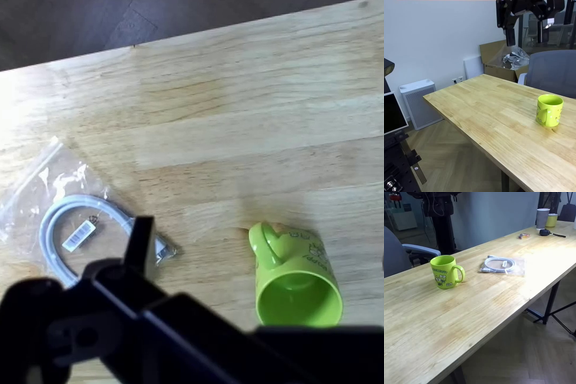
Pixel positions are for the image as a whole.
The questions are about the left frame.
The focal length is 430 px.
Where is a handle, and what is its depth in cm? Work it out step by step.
Location: (264, 247)
Endpoints: (257, 223), (276, 267)
Size in pixels = sqrt((276 - 257)^2 + (267 - 223)^2) = 48 px
Physical size ≈ 4.9 cm
Distance = focal length * physical size / size in pixels = 430 * 4.9 / 48 = 43.9 cm
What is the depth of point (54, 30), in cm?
135.6
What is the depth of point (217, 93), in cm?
46.2
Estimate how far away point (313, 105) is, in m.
0.45
